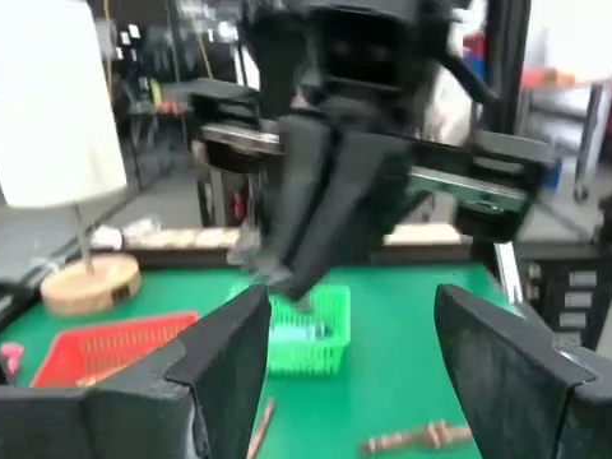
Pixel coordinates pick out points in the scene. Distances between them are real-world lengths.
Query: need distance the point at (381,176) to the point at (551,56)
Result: 390.3 centimeters.
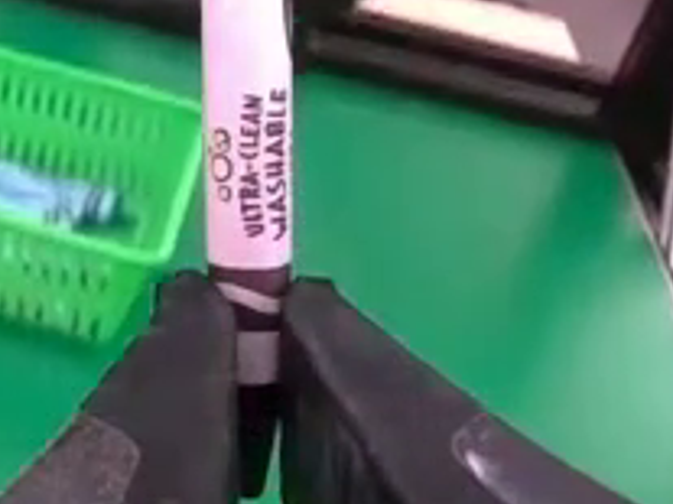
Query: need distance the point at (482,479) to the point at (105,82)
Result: 38.5 centimeters.
